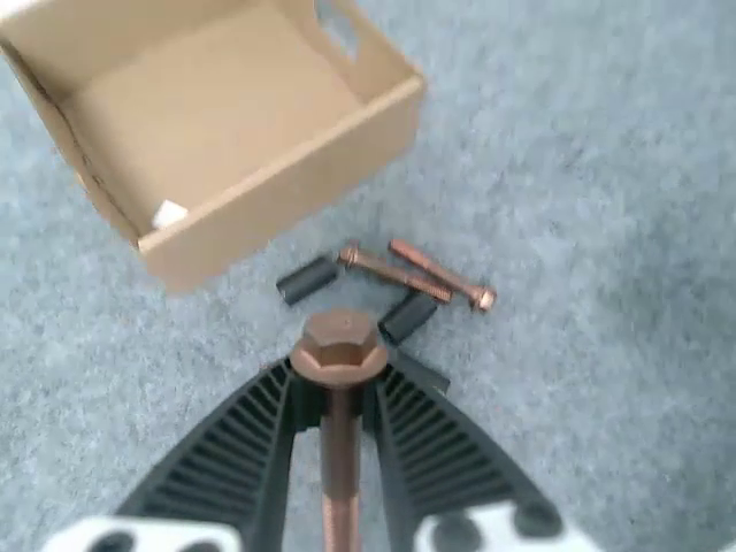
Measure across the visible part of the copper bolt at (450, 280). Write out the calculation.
True size ≈ 7.5 cm
Edge pixels: (388, 247), (493, 303)
Size in pixels = sqrt((493 - 388)^2 + (303 - 247)^2) = 119 px
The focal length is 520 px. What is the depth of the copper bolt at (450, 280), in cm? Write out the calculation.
Depth = focal length * true size / size in pixels = 520 * 7.5 / 119 = 32.8 cm
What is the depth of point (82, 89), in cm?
37.1
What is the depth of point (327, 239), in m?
0.341
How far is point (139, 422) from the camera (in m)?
0.291
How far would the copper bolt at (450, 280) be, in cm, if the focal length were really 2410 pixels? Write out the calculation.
Depth = focal length * true size / size in pixels = 2410 * 7.5 / 119 = 151.9 cm
